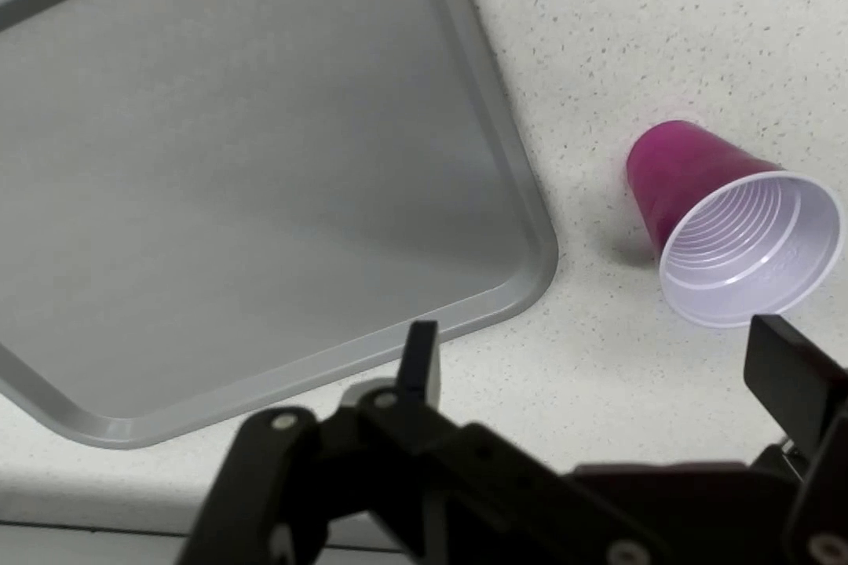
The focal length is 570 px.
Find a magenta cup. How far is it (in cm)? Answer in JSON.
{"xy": [743, 218], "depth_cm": 33.0}
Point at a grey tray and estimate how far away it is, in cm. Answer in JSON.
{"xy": [258, 195], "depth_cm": 36.3}
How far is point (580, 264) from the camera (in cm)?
42.2
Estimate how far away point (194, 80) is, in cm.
32.0
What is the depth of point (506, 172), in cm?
36.5
